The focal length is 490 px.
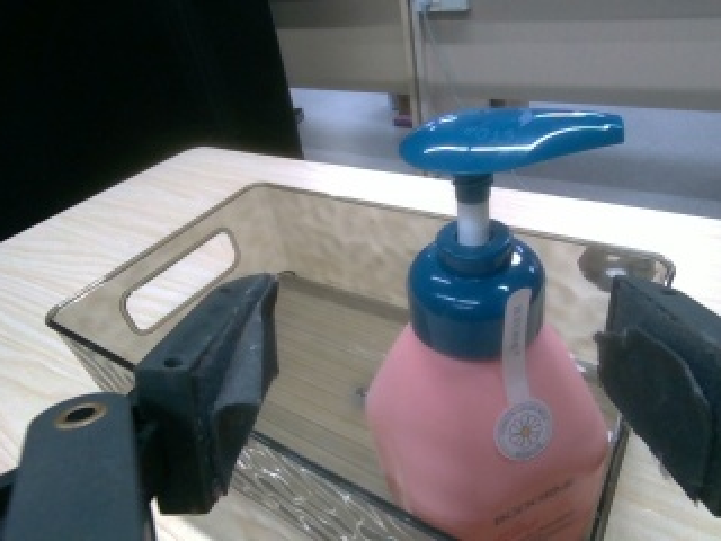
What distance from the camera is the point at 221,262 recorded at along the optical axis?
1.368 ft

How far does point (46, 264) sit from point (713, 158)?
7.049 ft

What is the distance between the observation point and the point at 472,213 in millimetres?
119

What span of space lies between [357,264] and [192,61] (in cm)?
125.7

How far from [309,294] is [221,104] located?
1245 mm

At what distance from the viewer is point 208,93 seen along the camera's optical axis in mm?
1415

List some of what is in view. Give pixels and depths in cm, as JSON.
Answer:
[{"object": "pink pump bottle", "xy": [485, 422], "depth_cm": 13.1}]

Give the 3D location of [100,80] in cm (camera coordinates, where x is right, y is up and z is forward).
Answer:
(-56.8, 41.8, 110.9)

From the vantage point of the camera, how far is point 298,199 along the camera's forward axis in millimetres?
329

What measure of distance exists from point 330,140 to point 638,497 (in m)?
2.388

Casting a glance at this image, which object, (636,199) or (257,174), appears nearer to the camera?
(257,174)

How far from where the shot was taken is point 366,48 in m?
1.738

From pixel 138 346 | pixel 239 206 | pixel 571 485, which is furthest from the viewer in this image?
pixel 239 206

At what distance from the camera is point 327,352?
30.7 centimetres

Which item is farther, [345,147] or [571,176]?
[345,147]

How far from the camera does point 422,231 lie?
28.8 cm

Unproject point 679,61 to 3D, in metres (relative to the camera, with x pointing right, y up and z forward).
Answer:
(0.869, 0.568, 1.268)

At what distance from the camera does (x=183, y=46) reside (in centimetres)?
132.4
